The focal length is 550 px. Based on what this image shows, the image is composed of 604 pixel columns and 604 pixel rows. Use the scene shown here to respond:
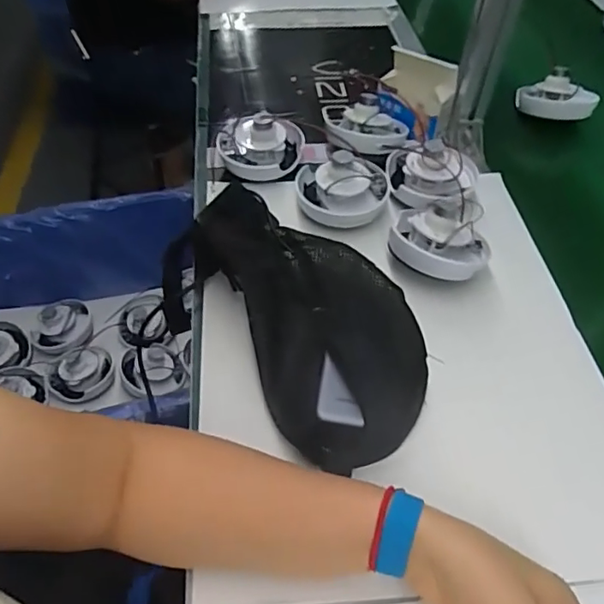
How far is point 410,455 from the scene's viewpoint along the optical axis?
0.467m

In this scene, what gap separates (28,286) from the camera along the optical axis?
90.8 cm

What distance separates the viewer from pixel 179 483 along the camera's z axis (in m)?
0.358

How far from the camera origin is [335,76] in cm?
82.1

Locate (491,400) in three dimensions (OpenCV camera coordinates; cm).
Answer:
(19.3, 10.0, 56.0)

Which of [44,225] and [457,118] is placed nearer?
[457,118]

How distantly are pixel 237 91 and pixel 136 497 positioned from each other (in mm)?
660

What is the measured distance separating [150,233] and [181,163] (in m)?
0.677

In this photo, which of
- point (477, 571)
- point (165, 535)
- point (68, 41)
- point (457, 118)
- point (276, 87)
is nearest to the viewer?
point (477, 571)

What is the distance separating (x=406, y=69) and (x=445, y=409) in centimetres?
44.1

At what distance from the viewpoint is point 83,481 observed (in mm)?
339

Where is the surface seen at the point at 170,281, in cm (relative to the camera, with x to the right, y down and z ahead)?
(-15.7, -2.5, 65.3)

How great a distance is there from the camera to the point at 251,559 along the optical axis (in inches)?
14.20

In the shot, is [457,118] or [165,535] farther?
[457,118]

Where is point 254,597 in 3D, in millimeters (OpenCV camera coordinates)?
(-34, 210, 388)

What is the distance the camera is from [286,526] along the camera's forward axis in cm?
35.3

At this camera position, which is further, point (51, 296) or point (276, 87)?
point (51, 296)

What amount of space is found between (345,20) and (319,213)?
563 mm

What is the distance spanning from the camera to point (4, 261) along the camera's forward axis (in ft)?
2.747

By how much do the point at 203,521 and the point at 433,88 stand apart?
574 millimetres

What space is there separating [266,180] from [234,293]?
18.5 cm

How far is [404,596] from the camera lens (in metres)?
0.391

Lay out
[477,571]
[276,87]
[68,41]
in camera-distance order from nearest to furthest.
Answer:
[477,571] → [276,87] → [68,41]
